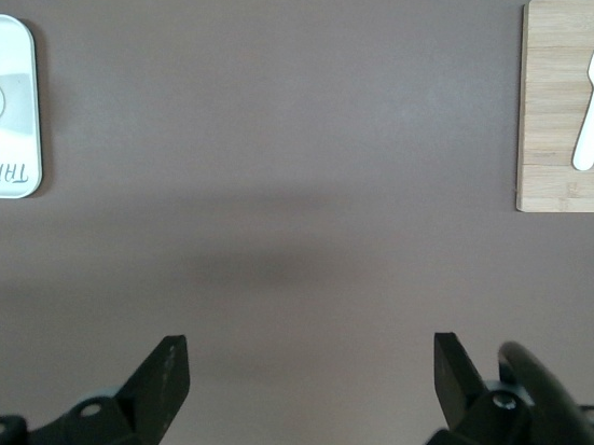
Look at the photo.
<question>In the tool frame, what's the up-or-down component of the offset to the board at pixel 552,100 from the tool axis (centimeters)? Use signs: + is down.</question>
<answer>-12.2</answer>
<question>If the gripper were to line up with the board at pixel 552,100, would it shift left or right?</question>
<answer>right</answer>
<question>Please report the distance between the lens and the board at pixel 552,100. (in centimeters)</question>
<answer>46.6</answer>
